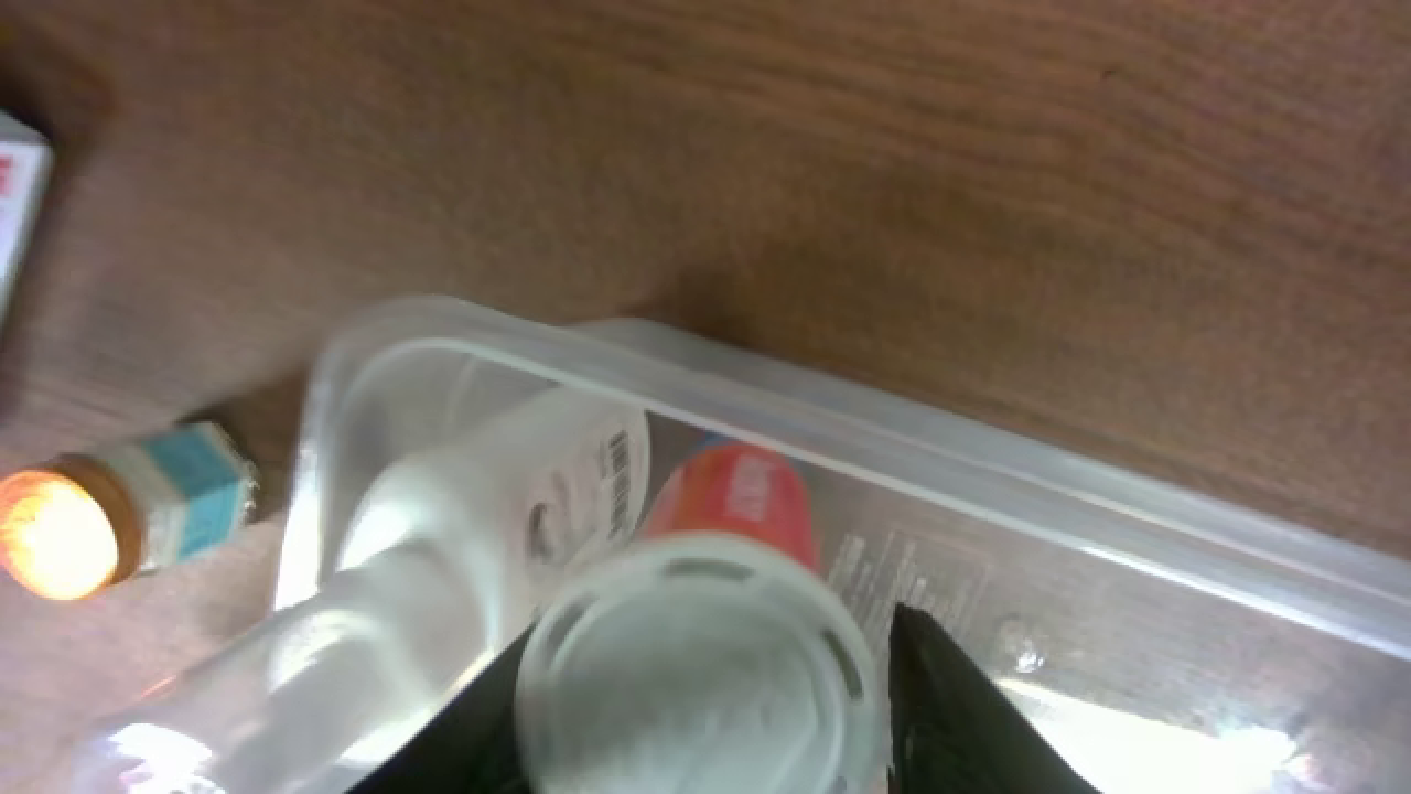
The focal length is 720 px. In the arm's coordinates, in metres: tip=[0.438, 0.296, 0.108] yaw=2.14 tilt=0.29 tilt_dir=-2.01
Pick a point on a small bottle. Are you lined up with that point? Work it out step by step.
Small bottle: pixel (120, 508)
Where the gripper would land: (697, 657)
Error right in the picture ~ -0.174 m
Error up in the picture ~ -0.017 m (measured in the arm's xy plane; from this camera angle, the point appears above the landing spot)
Picture right, in the arm's axes = (cos(yaw), sin(yaw)) = (cos(2.14), sin(2.14)) = (-0.539, 0.842)
Picture up, in the arm's axes = (-sin(yaw), cos(yaw)) = (-0.842, -0.539)
Move = error right * picture right + error up * picture up = -0.174 * (-0.539, 0.842) + (-0.017) * (-0.842, -0.539) = (0.108, -0.137) m
Goal = tip + move = (0.438, 0.296) + (0.108, -0.137) = (0.546, 0.159) m
Length of the move = sqrt(0.108**2 + (-0.137)**2) = 0.174 m
Lined up (within 0.02 m)? 0.174 >= 0.02, so no
